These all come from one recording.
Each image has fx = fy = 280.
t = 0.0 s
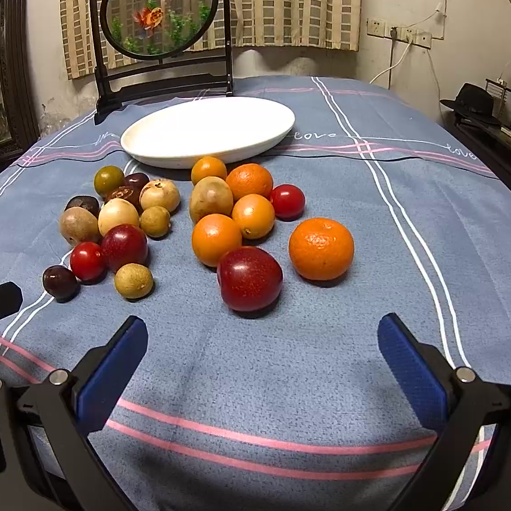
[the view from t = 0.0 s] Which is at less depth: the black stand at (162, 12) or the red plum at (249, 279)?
The red plum
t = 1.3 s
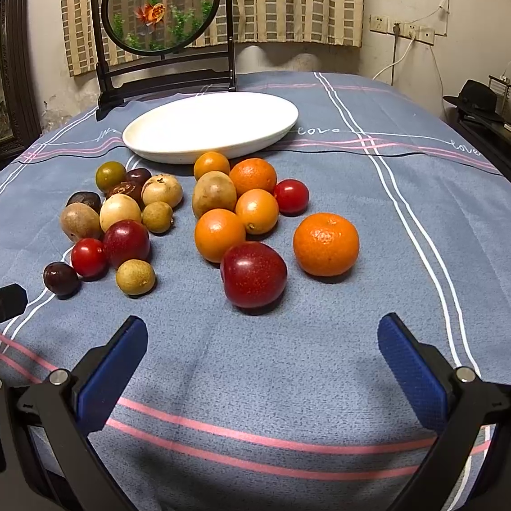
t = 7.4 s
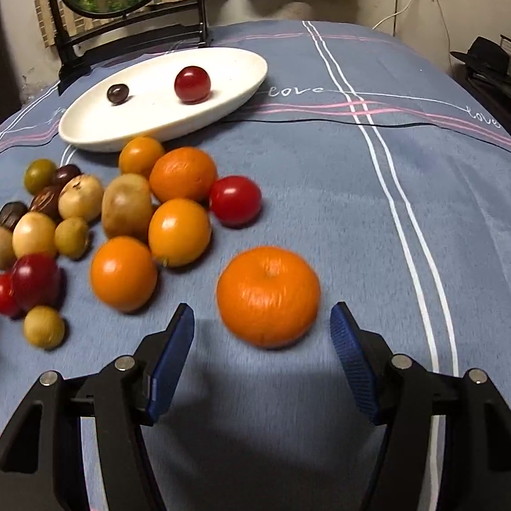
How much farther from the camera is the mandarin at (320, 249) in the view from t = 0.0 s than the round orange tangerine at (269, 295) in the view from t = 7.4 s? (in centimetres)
6.8 cm
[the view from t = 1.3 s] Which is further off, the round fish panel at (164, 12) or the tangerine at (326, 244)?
The round fish panel
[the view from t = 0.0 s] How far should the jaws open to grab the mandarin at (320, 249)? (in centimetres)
4.4 cm
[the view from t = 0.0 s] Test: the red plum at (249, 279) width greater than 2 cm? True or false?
True
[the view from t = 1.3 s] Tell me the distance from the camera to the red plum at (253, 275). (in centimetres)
15.4 cm
